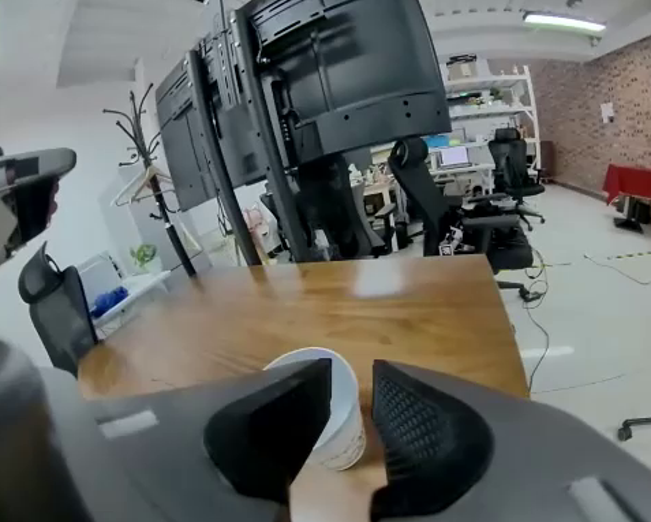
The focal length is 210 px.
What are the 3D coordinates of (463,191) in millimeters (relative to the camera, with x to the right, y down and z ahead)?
(1899, -986, 2397)

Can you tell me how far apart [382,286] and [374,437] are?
0.235 m

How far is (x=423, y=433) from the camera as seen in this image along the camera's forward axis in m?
0.059

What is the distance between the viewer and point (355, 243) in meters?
1.100

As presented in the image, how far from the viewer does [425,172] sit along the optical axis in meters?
1.101

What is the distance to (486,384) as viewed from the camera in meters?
0.134

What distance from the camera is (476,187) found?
7.633ft

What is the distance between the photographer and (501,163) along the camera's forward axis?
175.4cm

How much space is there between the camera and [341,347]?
0.242 meters

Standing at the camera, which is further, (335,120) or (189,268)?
(189,268)

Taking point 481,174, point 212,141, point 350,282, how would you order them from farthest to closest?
point 481,174
point 212,141
point 350,282

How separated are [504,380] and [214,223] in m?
2.350

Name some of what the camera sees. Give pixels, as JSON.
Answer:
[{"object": "cup", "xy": [337, 405]}]

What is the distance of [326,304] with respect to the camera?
0.342m

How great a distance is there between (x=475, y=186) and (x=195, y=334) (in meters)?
3.283

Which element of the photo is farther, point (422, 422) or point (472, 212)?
point (472, 212)

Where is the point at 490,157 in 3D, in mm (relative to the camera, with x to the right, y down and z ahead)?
(2118, -1388, 2007)

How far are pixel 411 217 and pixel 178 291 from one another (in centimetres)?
251.1
